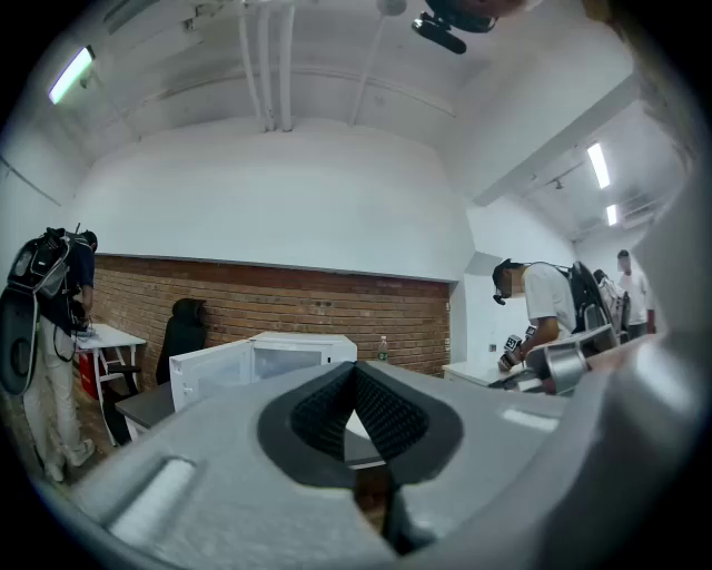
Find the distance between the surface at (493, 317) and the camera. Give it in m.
About 1.252m.
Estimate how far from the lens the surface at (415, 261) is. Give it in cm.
About 125.2cm.
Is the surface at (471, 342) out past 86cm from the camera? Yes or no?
Yes.
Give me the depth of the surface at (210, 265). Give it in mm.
About 1036mm.
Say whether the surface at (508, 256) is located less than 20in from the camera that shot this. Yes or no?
No.
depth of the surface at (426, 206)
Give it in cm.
About 139.4cm.
